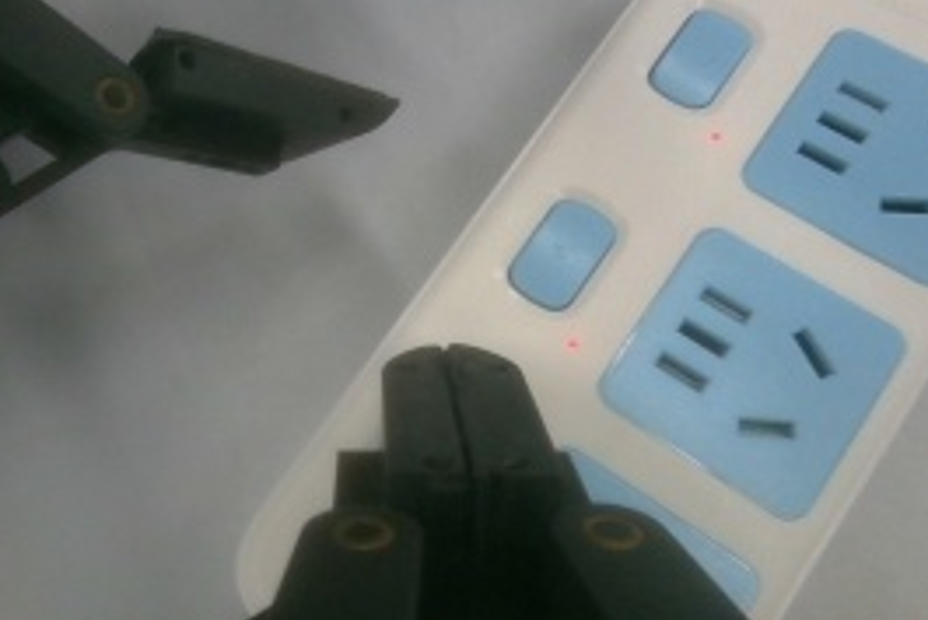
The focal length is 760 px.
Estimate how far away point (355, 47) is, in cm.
16.8
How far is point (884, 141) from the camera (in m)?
0.119
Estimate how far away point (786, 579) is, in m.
0.106
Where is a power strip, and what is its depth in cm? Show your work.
Location: (719, 260)
Endpoints: (519, 162), (892, 435)
Apparent span = sqrt((892 - 519)^2 + (435 - 162)^2) = 462 px
Physical span ≈ 6.9 cm
Distance from the camera = focal length * physical span / apparent span = 760 * 6.9 / 462 = 11.4 cm
